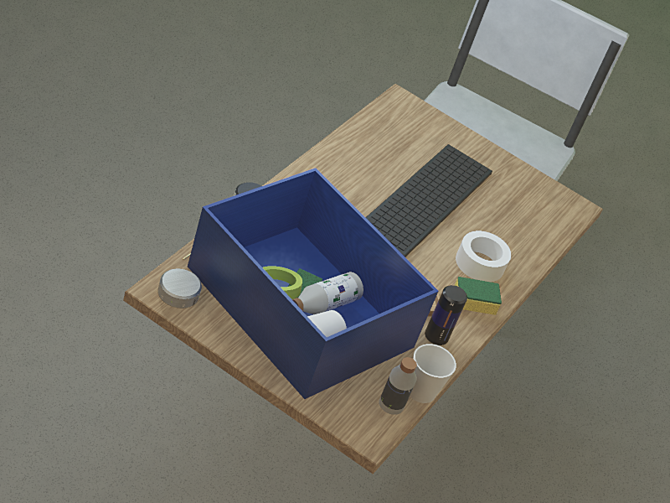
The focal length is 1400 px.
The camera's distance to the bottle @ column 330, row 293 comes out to 2.83 m.
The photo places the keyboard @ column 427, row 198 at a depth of 3.24 m.
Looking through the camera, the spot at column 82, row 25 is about 4.59 m away.
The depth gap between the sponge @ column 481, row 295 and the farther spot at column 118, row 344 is 0.62 m.
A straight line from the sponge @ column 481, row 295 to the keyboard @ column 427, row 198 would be 0.33 m long.
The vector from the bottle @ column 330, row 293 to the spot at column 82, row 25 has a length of 2.10 m.
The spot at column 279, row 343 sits 2.73 m from the camera.
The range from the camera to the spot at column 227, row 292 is 2.82 m.
